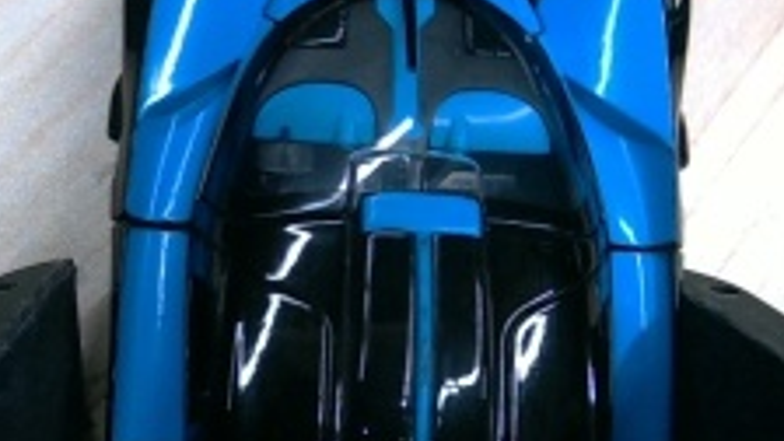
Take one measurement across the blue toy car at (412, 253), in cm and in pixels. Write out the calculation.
Physical size ≈ 5.6 cm
Opposite edges: (117, 253), (677, 253)
Size in pixels = 677 - 117 = 560 px
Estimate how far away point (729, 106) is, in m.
0.112
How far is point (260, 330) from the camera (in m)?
0.068
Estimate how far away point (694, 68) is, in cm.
11.3
